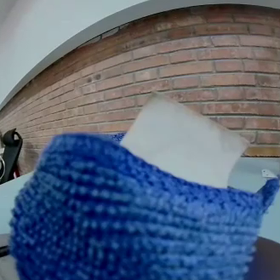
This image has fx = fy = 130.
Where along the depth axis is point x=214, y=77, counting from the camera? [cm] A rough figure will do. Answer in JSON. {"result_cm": 46}
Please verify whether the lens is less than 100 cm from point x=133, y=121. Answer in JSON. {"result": true}
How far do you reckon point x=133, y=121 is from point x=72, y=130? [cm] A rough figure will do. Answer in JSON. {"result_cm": 49}
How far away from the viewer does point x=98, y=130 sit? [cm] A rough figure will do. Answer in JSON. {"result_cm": 75}
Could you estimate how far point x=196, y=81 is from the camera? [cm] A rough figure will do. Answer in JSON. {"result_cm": 49}
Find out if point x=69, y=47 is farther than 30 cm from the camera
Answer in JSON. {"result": true}
